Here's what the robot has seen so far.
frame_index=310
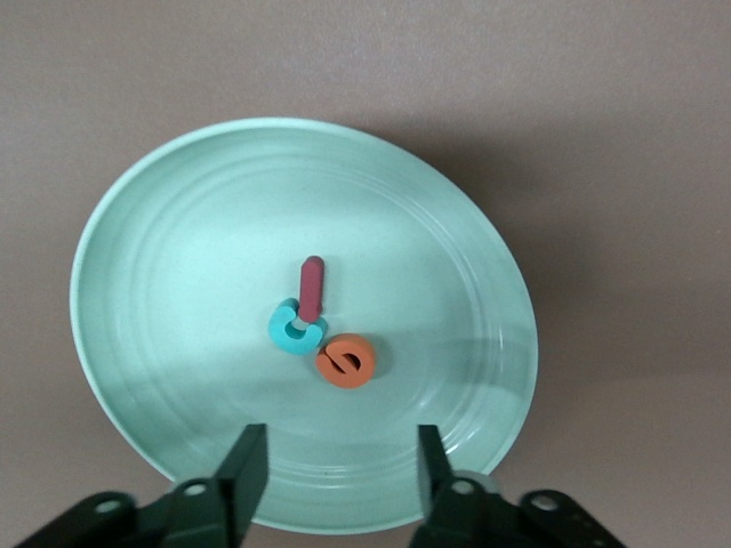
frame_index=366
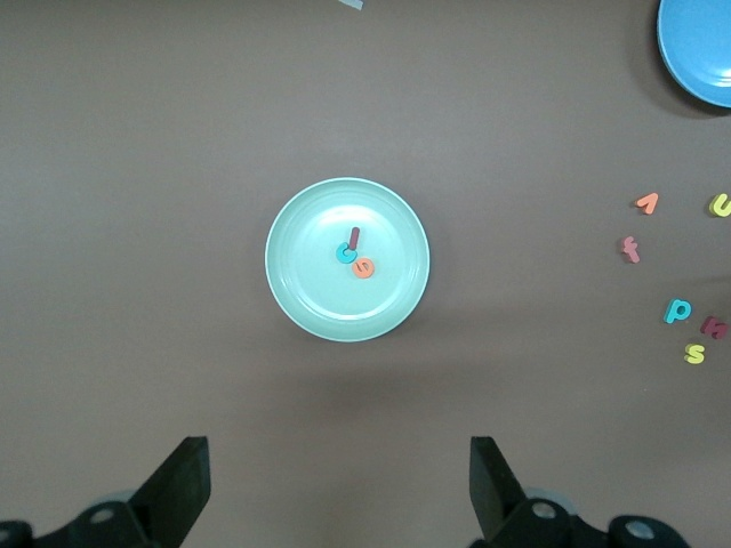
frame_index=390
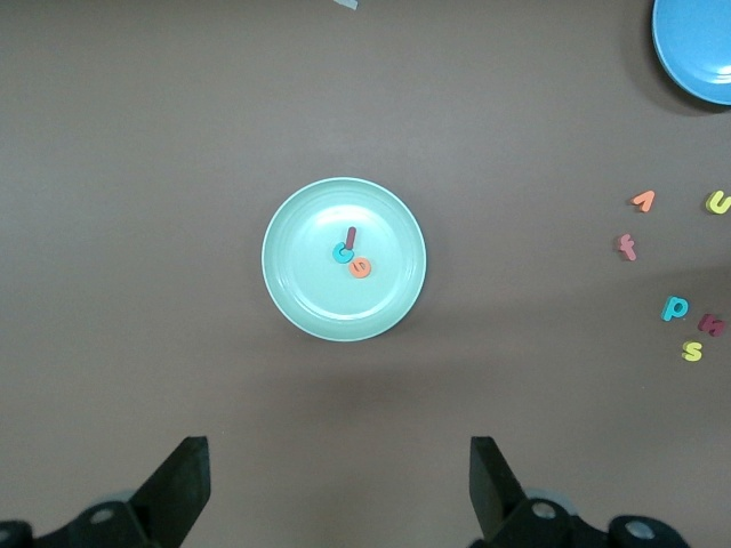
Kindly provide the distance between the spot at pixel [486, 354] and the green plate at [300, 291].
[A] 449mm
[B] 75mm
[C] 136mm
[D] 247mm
[D]
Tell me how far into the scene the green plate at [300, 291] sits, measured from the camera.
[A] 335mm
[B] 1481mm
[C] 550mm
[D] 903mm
[C]
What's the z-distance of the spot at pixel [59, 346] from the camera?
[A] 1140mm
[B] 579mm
[B]
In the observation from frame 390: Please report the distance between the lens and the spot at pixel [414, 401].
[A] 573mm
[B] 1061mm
[A]
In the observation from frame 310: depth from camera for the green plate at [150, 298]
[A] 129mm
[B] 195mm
[B]
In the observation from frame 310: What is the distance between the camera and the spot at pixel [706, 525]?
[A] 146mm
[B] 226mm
[B]
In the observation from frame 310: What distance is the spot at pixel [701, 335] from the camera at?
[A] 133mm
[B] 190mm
[B]
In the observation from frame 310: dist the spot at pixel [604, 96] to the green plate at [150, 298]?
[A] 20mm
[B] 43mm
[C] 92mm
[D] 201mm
[D]
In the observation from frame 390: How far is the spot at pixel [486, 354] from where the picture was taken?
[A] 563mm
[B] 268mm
[A]
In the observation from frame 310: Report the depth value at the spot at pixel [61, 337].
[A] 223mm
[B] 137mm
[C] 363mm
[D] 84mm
[A]
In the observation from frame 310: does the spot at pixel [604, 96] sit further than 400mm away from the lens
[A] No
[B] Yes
[A]
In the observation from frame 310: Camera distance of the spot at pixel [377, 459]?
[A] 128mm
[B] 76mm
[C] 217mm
[C]
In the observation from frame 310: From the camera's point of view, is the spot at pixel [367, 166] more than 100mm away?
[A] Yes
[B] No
[A]
